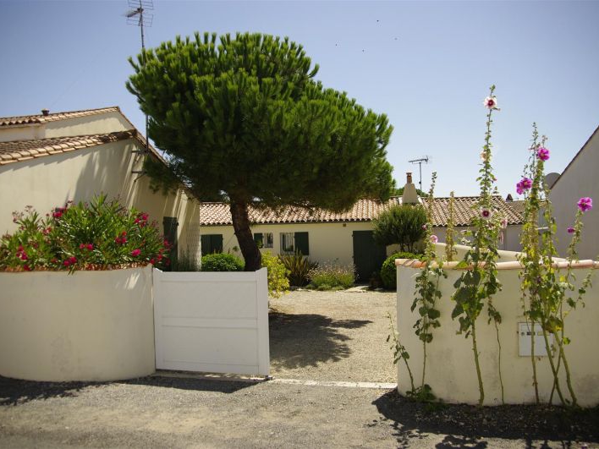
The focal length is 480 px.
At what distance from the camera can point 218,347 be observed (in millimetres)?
6575

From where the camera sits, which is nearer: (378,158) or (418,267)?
(418,267)

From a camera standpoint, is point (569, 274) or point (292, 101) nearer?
point (569, 274)

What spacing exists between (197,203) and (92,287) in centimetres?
846

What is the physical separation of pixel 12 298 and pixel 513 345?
6208 mm

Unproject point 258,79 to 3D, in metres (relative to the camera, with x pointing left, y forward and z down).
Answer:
(0.89, 10.51, -3.14)

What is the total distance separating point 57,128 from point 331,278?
35.2ft

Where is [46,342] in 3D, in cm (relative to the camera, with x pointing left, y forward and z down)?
(329, 629, 154)

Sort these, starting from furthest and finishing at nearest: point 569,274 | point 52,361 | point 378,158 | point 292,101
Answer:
1. point 378,158
2. point 292,101
3. point 52,361
4. point 569,274

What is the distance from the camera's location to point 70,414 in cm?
519

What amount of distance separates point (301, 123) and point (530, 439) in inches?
259

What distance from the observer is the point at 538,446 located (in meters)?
4.28

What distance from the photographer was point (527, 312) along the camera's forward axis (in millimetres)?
4978

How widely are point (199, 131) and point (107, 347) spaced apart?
482 centimetres

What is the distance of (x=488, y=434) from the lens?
15.0 feet

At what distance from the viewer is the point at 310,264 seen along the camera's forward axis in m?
20.1

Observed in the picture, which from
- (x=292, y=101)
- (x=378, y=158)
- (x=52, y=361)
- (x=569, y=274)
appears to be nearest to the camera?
(x=569, y=274)

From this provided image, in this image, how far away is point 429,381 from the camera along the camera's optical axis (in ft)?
17.5

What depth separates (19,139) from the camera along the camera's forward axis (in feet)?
36.7

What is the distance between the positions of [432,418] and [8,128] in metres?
11.4

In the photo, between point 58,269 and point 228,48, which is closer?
point 58,269

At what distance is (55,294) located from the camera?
20.5ft

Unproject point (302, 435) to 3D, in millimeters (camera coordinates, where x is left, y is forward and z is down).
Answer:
(-28, 4634, 2014)
